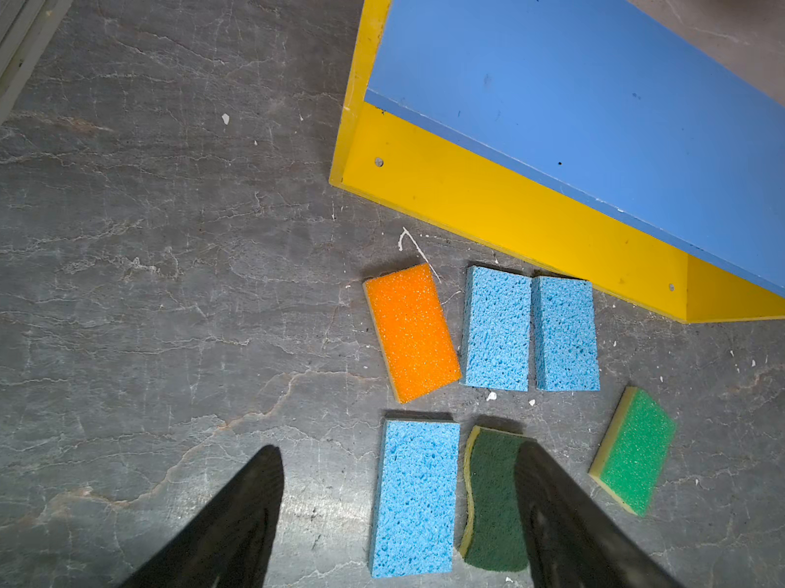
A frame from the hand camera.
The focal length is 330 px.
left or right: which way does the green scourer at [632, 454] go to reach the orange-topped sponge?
Left.
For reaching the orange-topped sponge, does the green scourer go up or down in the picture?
Up.
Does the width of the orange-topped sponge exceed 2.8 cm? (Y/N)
Y.
